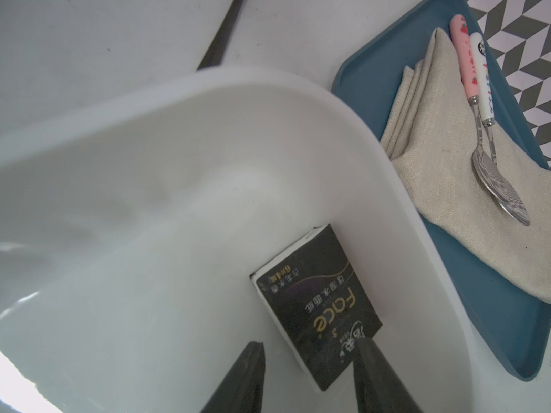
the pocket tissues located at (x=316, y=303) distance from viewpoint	11.0 cm.
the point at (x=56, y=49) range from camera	11.0 cm.
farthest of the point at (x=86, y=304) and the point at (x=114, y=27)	The point at (x=114, y=27).
